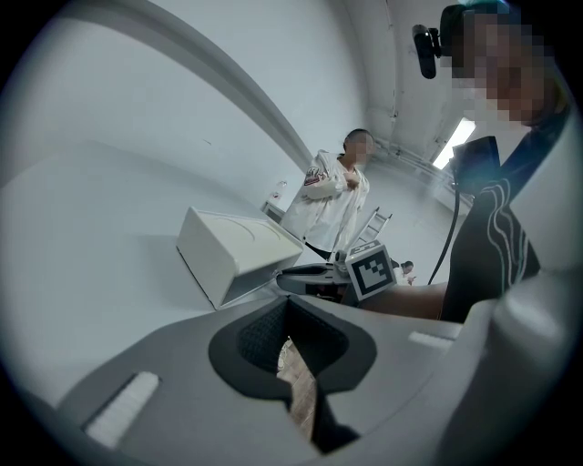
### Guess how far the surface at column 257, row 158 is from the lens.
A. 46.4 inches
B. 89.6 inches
A

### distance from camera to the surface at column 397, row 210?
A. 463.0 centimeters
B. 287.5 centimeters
B

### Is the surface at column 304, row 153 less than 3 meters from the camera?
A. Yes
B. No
A

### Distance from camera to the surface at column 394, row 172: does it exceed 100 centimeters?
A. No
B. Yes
B

